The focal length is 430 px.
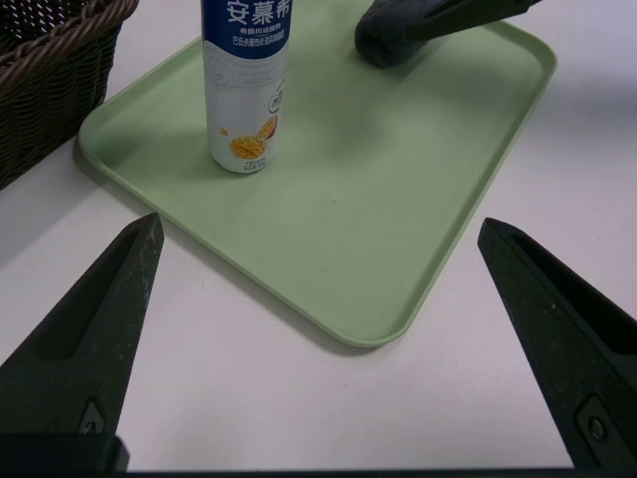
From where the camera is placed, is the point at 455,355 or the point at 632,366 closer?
the point at 632,366

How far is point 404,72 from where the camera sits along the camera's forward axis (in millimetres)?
398

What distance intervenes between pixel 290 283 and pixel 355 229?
0.063m

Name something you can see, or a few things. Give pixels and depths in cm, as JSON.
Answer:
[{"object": "yogurt drink bottle", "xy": [247, 99], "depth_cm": 24.8}, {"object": "green tray", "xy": [363, 219], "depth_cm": 31.0}, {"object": "dark grey rolled cloth", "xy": [383, 40], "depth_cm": 37.4}]

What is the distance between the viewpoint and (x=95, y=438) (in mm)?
59

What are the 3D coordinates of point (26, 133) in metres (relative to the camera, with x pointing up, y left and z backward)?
(0.067, 0.185, -0.258)

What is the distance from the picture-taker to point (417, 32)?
0.772 feet

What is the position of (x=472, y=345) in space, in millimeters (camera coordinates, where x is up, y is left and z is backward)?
(-67, -97, -277)

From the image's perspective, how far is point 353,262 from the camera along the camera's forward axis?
291mm

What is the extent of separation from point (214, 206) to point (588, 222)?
11.24 inches

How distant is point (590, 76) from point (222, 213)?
393mm

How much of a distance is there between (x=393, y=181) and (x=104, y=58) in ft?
0.723

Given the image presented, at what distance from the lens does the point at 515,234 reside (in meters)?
0.112

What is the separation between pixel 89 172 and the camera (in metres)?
0.295

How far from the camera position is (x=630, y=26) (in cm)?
49.7

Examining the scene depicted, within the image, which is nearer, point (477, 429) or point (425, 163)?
point (477, 429)

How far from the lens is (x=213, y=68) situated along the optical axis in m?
0.234
